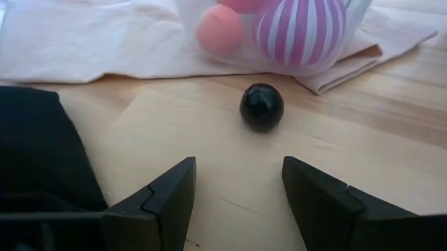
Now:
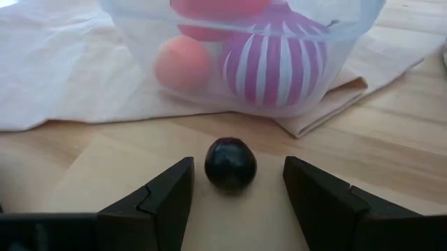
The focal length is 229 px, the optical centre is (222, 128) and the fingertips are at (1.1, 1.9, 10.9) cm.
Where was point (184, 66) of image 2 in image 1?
[222, 31]
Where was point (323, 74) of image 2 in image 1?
[343, 35]
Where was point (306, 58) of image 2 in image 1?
[329, 16]
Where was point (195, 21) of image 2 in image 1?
out of view
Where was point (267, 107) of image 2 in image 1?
[292, 66]
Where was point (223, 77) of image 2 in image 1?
[257, 39]
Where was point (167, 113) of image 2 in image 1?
[205, 72]
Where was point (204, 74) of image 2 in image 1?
[239, 40]
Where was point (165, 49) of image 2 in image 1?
[208, 14]
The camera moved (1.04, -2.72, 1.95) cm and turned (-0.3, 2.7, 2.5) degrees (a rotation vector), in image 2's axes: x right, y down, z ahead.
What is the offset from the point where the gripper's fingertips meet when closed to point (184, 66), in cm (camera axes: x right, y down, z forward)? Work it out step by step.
Same point in image 1: (222, 31)
Lens distortion: small
Corrected for the turn = (222, 31) rotated by (0.3, -2.7, -2.5) degrees = (207, 30)
Shift in y = 30 − 66 = -36 px
Pixels from centre = 30 − 128 = -98 px
Depth = (focal length × move down − pixels from centre × move ahead) / shift = (229 × (-2.72) − (-98) × 1.95) / (-36) = (-622.88 − (-191.1)) / (-36) = -431.78 / (-36) = 12.0 cm
Right of the camera = (x − centre x) × depth / focal length = (184 − 222) × 12.0 / 229 = -2.0 cm
Down from the camera = (y − centre y) × depth / focal length = (66 − 128) × 12.0 / 229 = -3.2 cm
Offset = (right, down, depth) − fingertips = (-2.0, -3.2, 12.0) − (1.1, 1.9, 10.9) = (-3.1, -5.1, 1.1) cm
Between the fingers? no
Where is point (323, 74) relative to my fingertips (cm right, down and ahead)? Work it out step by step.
Same point in image 1: (343, 35)
Lens distortion: small
Corrected for the turn = (343, 35) rotated by (0.3, -2.7, -2.5) degrees = (326, 31)
Shift in y = 31 − 74 = -43 px
Pixels from centre = 31 − 128 = -97 px
Depth = (focal length × move down − pixels from centre × move ahead) / shift = (229 × (-2.72) − (-97) × 1.95) / (-43) = (-622.88 − (-189.15)) / (-43) = -433.73 / (-43) = 10.1 cm
Right of the camera = (x − centre x) × depth / focal length = (323 − 222) × 10.1 / 229 = 4.5 cm
Down from the camera = (y − centre y) × depth / focal length = (74 − 128) × 10.1 / 229 = -2.4 cm
Offset = (right, down, depth) − fingertips = (4.5, -2.4, 10.1) − (1.1, 1.9, 10.9) = (3.4, -4.3, -0.8) cm
Between the fingers? no
